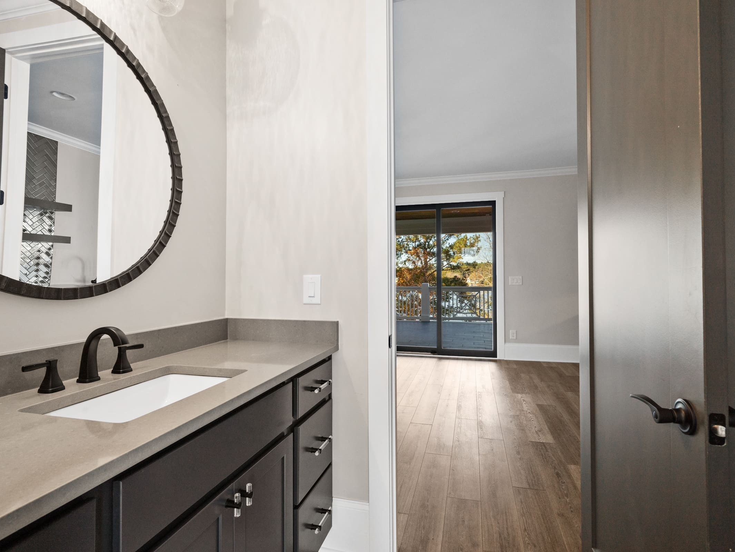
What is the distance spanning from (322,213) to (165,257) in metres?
0.63

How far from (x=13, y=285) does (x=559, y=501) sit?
7.89 ft

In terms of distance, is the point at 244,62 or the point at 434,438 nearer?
the point at 244,62

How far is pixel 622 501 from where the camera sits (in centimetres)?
101

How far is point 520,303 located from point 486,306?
1.76ft

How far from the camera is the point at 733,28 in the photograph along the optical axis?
0.71 m

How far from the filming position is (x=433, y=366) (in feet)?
16.3

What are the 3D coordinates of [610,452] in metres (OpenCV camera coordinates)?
(0.72, 0.52, 1.09)

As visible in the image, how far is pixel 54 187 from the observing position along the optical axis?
104 centimetres

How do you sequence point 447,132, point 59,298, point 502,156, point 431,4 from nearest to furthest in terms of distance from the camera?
point 59,298 < point 431,4 < point 447,132 < point 502,156

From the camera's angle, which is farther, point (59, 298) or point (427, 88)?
point (427, 88)

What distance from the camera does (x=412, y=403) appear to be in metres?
3.52

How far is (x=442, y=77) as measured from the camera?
9.18 feet

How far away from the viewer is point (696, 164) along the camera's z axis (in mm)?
684

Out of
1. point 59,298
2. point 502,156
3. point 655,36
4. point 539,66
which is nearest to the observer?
point 655,36

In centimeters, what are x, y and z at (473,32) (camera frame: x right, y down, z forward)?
(65, -149, 228)

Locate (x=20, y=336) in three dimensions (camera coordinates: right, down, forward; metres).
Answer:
(-0.88, 0.15, 0.97)

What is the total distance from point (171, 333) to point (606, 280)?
4.91ft

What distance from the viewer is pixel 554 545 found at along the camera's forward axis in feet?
5.27

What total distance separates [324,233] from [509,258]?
14.1 feet

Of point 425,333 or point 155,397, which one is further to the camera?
point 425,333

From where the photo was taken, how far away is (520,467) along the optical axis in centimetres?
227

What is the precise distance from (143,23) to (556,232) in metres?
5.07
